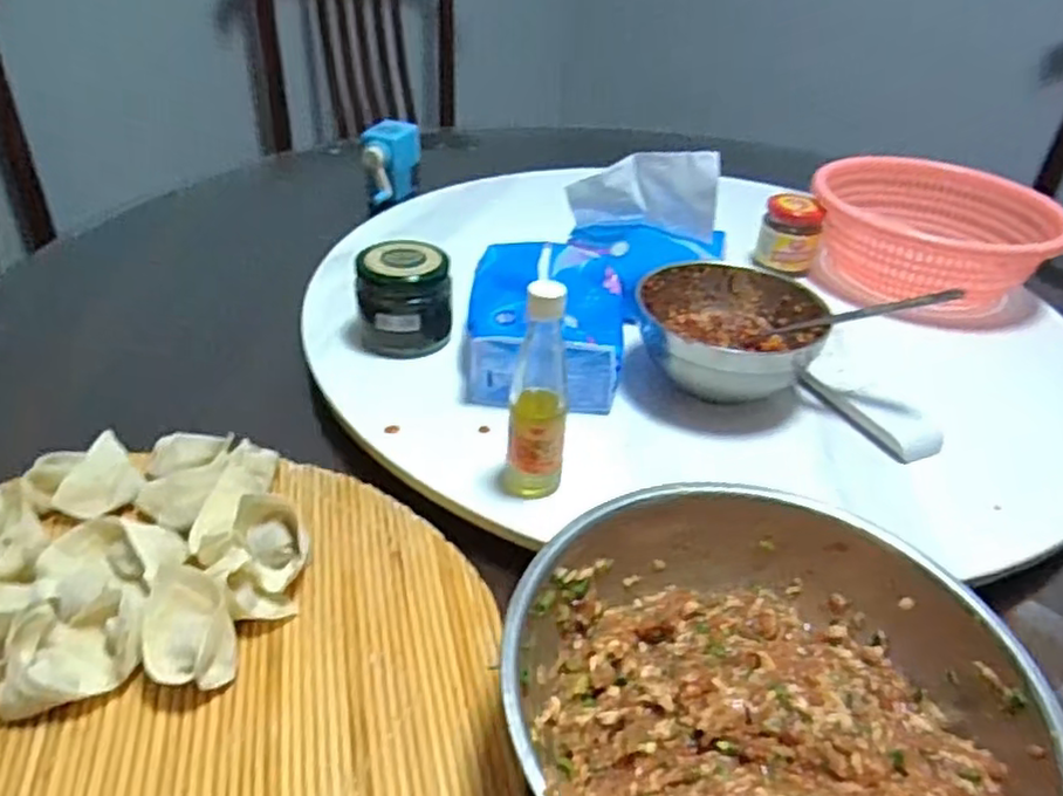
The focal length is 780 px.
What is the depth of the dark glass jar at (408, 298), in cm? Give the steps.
Opposite edges: (402, 240), (402, 358)
True size ≈ 9.1 cm
Apparent size = 358 - 240 = 118 px
Distance = focal length · true size / apparent size = 780 · 9.1 / 118 = 60.2 cm
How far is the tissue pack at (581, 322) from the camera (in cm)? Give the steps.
Opposite edges: (505, 243), (505, 408)
True size ≈ 12.2 cm
Apparent size = 408 - 243 = 165 px
Distance = focal length · true size / apparent size = 780 · 12.2 / 165 = 57.7 cm
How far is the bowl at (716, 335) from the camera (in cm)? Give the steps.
Opposite edges: (640, 326), (832, 327)
True size ≈ 14.5 cm
Apparent size = √((832 - 640)² + (327 - 326)²) = 192 px
Distance = focal length · true size / apparent size = 780 · 14.5 / 192 = 58.9 cm
